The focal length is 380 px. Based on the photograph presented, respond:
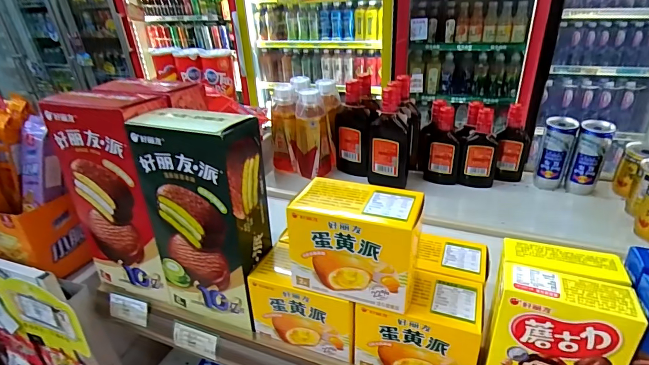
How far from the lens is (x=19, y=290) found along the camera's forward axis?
45.4 centimetres

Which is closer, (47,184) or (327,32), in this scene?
(47,184)

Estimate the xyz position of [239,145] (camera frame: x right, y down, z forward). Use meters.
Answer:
(-0.076, -0.033, 0.337)

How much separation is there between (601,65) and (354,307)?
2.19 m

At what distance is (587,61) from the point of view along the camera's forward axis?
1.92m

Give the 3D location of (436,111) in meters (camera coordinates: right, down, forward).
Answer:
(0.219, -0.138, 0.743)

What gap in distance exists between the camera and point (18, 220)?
466 millimetres

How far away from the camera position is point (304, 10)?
7.071 feet

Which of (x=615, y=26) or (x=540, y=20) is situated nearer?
(x=540, y=20)

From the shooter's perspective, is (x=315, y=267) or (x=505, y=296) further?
(x=315, y=267)

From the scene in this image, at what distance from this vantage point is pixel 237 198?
1.124 ft

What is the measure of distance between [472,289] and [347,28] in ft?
6.51

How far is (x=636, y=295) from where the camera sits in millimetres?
264

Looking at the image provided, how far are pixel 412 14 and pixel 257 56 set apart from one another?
0.96m

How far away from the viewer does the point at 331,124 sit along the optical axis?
2.719 feet

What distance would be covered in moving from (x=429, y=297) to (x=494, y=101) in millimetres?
1870

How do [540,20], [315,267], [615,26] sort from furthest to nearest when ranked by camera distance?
[615,26] > [540,20] > [315,267]

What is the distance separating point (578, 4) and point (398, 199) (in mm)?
2071

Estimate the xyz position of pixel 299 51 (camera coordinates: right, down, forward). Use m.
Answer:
(-0.148, -0.786, 2.268)

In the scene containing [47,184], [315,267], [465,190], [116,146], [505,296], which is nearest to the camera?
[505,296]

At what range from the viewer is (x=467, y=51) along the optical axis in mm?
2008

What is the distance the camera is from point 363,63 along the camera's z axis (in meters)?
2.12

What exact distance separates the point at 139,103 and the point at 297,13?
200.4 cm
